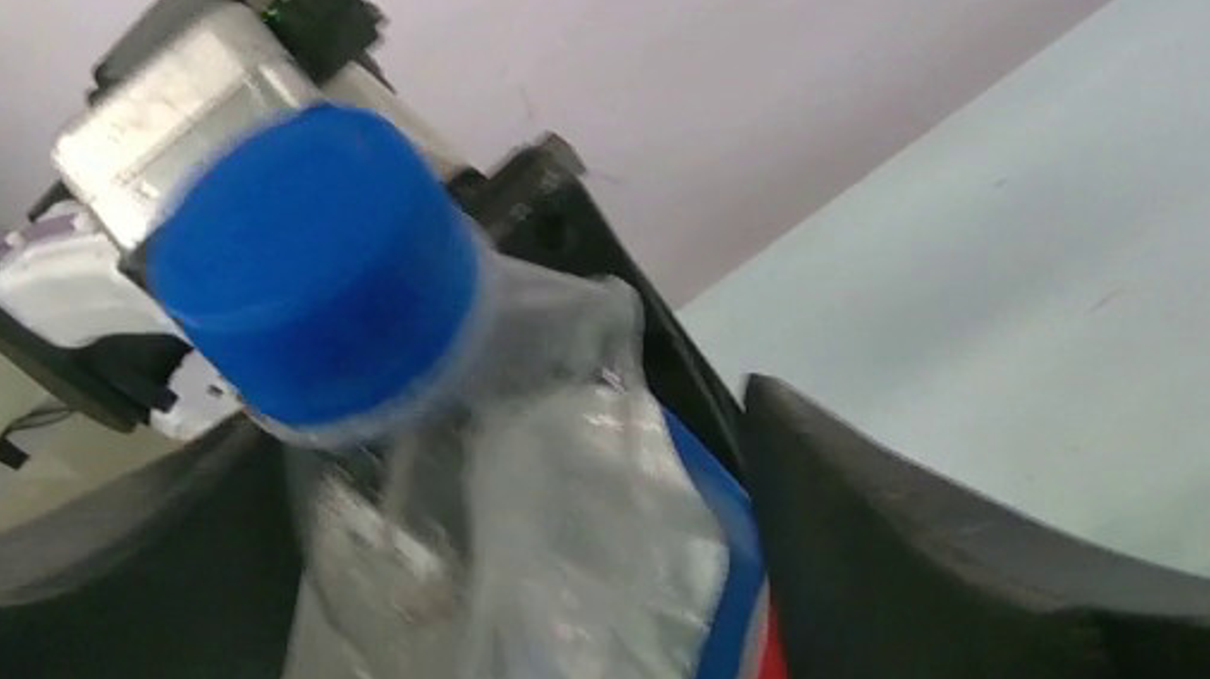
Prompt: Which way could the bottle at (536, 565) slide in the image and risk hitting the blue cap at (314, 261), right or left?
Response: Left

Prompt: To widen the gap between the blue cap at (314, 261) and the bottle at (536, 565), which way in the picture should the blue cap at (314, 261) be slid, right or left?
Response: Left

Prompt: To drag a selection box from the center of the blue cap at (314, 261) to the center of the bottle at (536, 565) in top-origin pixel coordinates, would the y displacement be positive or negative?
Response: Positive

